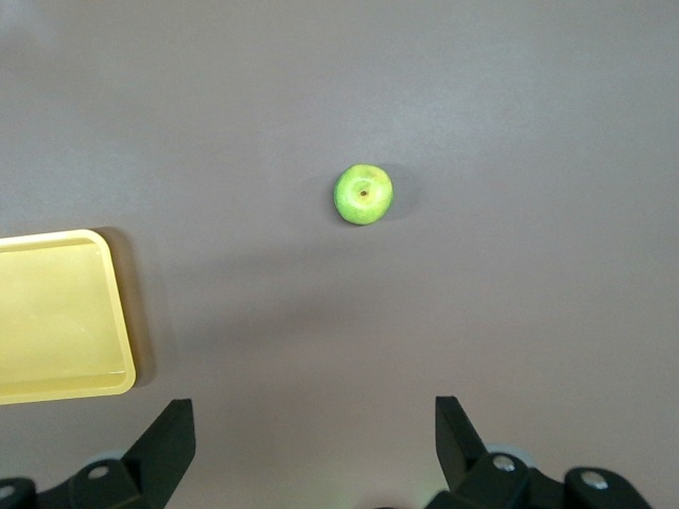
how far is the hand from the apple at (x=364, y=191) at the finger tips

39.9 centimetres

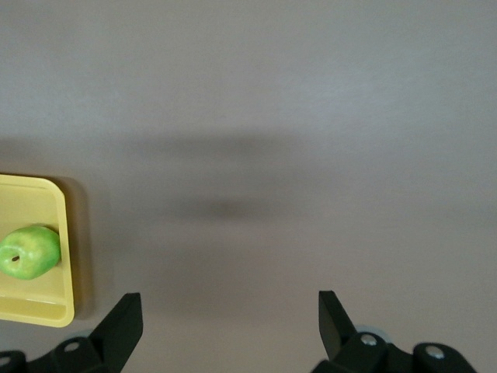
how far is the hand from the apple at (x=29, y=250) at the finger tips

42.8 centimetres

